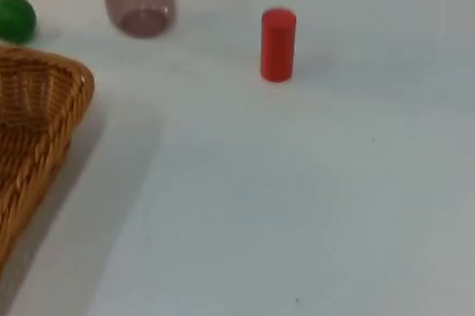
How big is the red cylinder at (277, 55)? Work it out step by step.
True span: about 6.4 cm
Opposite edges: (276, 81), (279, 8)
Span in pixels = sqrt((279 - 276)^2 + (81 - 8)^2) = 73 px
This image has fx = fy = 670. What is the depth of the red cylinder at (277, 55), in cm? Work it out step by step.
Depth = focal length * true span / span in pixels = 670 * 6.4 / 73 = 58.7 cm
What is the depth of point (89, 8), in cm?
66.9
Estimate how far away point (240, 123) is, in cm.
56.4
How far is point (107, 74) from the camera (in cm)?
60.2
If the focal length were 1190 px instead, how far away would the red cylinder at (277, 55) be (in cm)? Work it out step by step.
Depth = focal length * true span / span in pixels = 1190 * 6.4 / 73 = 104.3 cm
